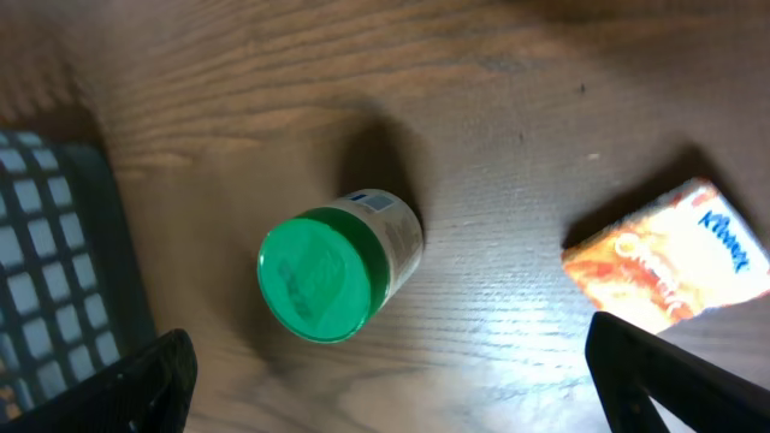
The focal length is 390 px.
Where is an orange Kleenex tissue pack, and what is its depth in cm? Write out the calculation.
Position in the image: (675, 264)
Opposite edges: (637, 213), (695, 314)
Size in pixels = sqrt((695 - 637)**2 + (314 - 213)**2) = 116 px
Real size ~ 5.3 cm
Depth = focal length * real size / size in pixels = 390 * 5.3 / 116 = 17.8 cm
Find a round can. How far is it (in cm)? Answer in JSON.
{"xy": [341, 253], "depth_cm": 18.0}
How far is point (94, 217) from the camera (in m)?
0.335
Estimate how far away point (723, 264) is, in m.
0.165
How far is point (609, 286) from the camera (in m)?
0.187
